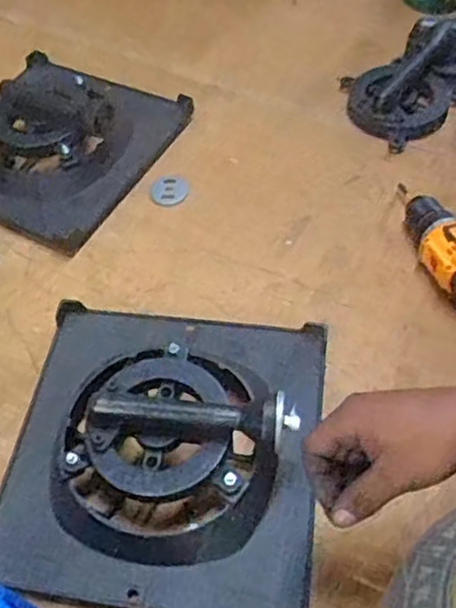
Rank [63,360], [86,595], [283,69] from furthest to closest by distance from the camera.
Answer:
[283,69] → [63,360] → [86,595]

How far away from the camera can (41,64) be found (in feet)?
3.313

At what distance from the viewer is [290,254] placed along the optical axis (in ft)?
2.592

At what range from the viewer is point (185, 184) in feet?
2.870

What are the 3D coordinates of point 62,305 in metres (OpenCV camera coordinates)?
(-0.186, 0.002, 0.721)

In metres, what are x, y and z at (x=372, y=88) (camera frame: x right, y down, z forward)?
(0.204, -0.304, 0.924)

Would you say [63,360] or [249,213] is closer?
[63,360]

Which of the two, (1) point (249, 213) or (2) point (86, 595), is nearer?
(2) point (86, 595)

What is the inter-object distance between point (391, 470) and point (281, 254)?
39.8 cm

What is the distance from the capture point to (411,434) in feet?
1.429

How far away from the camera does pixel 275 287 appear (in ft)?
2.503

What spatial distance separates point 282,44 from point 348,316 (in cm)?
54.3

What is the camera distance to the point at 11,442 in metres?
0.667

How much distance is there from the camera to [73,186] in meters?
0.851

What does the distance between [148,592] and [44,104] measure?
0.621 m

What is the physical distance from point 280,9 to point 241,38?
0.106m

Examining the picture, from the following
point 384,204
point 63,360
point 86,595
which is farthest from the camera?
point 384,204

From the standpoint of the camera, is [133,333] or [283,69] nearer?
[133,333]

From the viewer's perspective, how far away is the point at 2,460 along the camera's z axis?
25.79 inches

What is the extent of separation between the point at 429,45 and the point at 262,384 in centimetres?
60.7

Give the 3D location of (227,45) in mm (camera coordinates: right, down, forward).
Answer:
(-1, -421, 1056)

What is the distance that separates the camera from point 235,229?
0.827 meters

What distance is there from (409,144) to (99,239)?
1.437 feet
